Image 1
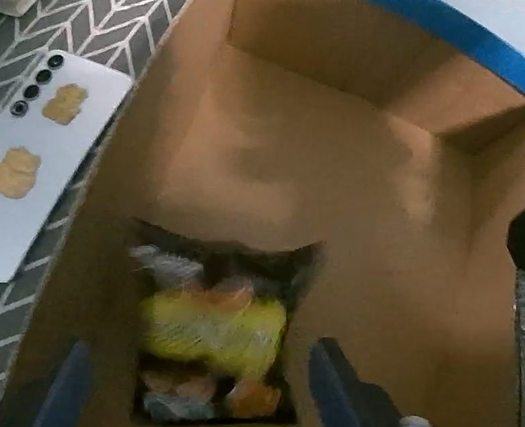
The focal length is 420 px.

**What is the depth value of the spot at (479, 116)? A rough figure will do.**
The range from the camera to the spot at (479, 116) is 263 mm.

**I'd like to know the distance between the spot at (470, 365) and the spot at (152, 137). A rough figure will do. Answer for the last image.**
A string stretched from the spot at (470, 365) to the spot at (152, 137) would measure 222 mm.

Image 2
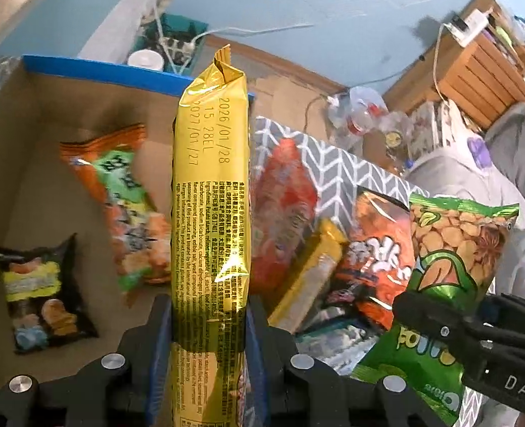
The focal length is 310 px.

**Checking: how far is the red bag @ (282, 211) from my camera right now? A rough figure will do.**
Measured from the camera, the red bag @ (282, 211) is 305 mm away.

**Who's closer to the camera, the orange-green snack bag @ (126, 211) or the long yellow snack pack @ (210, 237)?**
Of the orange-green snack bag @ (126, 211) and the long yellow snack pack @ (210, 237), the camera is closer to the long yellow snack pack.

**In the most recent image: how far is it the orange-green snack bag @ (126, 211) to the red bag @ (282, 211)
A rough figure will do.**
Going straight from the orange-green snack bag @ (126, 211) to the red bag @ (282, 211) covers 148 mm.

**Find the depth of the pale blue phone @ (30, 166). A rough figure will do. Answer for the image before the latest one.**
Measured from the camera, the pale blue phone @ (30, 166) is 228 mm away.

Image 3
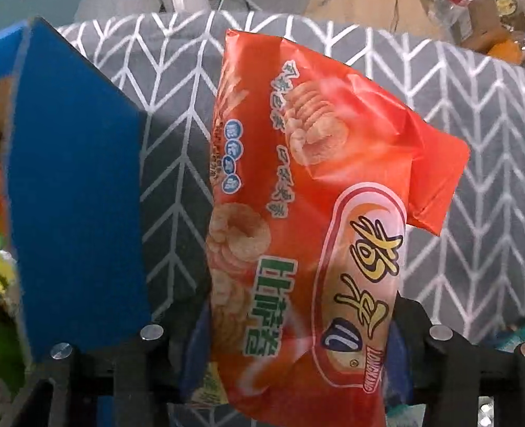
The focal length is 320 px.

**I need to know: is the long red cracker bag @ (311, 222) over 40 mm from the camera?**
yep

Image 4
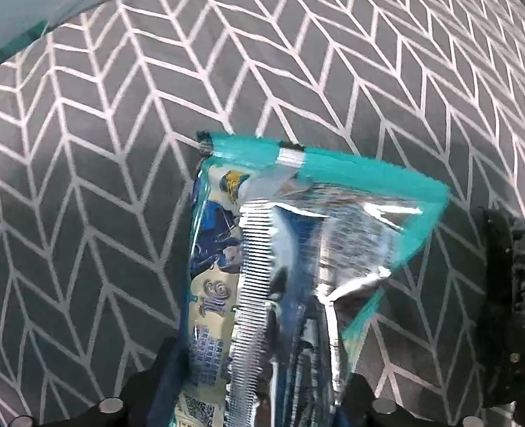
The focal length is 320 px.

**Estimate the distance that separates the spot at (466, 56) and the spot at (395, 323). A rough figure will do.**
A string stretched from the spot at (466, 56) to the spot at (395, 323) would measure 157 mm.

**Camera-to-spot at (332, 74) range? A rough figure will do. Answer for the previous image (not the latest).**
Along the camera's viewing axis, the spot at (332, 74) is 85 mm out.

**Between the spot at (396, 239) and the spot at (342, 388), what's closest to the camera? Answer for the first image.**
Looking at the spot at (396, 239) and the spot at (342, 388), what sits nearer the lens is the spot at (342, 388).

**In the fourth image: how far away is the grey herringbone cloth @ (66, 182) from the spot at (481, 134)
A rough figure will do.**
The actual distance between the spot at (481, 134) and the grey herringbone cloth @ (66, 182) is close to 191 mm.

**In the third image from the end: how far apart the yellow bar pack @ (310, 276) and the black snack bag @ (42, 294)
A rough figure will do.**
Straight-line distance, the yellow bar pack @ (310, 276) to the black snack bag @ (42, 294): 245 mm.

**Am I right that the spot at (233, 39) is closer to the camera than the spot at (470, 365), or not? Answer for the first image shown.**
nope

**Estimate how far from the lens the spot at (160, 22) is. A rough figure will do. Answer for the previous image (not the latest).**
The spot at (160, 22) sits 180 mm from the camera.

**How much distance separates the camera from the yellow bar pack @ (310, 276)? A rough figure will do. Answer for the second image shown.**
The distance from the camera to the yellow bar pack @ (310, 276) is 296 mm.

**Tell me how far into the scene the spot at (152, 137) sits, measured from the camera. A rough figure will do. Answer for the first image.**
The depth at the spot at (152, 137) is 184 mm.

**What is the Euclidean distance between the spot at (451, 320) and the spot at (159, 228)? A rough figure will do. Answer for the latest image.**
Taking depth into account, the spot at (451, 320) and the spot at (159, 228) are 121 mm apart.

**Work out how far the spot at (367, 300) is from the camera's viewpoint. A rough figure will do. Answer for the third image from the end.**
From the lens, the spot at (367, 300) is about 295 mm away.

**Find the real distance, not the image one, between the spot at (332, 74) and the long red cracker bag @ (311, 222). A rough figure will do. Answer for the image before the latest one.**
The straight-line distance between the spot at (332, 74) and the long red cracker bag @ (311, 222) is 43 mm.

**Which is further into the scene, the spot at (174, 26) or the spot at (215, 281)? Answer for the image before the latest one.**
Comparing how far the spot at (174, 26) and the spot at (215, 281) are from the camera, the farther is the spot at (174, 26).

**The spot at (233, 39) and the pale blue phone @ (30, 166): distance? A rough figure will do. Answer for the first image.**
The spot at (233, 39) and the pale blue phone @ (30, 166) are 164 mm apart.

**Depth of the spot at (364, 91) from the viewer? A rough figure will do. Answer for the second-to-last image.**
From where the picture was taken, the spot at (364, 91) is about 84 mm away.

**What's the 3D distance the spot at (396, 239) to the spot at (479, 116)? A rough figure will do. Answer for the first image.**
Between the spot at (396, 239) and the spot at (479, 116), the distance is 109 mm.

